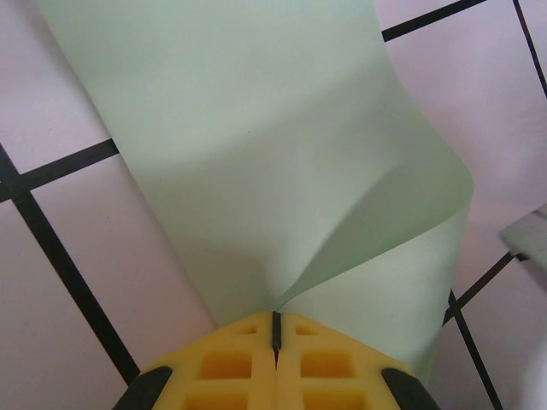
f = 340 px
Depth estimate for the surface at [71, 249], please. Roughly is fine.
Approximately 8 cm
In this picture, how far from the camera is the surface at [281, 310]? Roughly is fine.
Approximately 9 cm
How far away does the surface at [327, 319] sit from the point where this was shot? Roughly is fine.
Approximately 10 cm
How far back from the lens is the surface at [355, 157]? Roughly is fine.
Approximately 11 cm
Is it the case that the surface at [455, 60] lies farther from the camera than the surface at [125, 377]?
Yep
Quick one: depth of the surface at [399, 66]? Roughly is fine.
Approximately 12 cm
